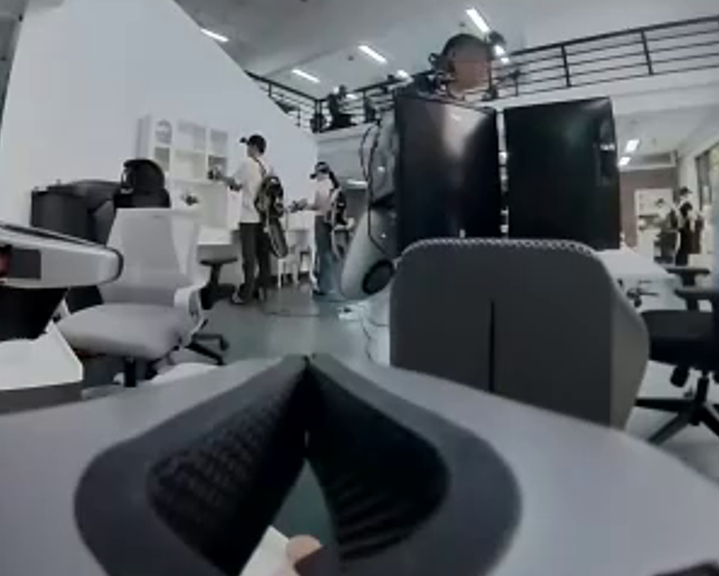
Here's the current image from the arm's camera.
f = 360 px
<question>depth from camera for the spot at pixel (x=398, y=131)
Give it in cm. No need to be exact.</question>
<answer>~92 cm</answer>
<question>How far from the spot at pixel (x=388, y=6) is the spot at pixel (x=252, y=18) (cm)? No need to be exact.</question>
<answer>~330 cm</answer>
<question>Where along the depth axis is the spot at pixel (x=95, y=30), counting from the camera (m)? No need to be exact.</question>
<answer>~2.16 m</answer>
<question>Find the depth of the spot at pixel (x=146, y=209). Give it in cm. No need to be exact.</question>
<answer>~149 cm</answer>
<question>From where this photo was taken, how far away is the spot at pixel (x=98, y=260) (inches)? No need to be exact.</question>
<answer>~8 in</answer>
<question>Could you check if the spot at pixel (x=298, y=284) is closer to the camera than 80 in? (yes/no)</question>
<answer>no</answer>
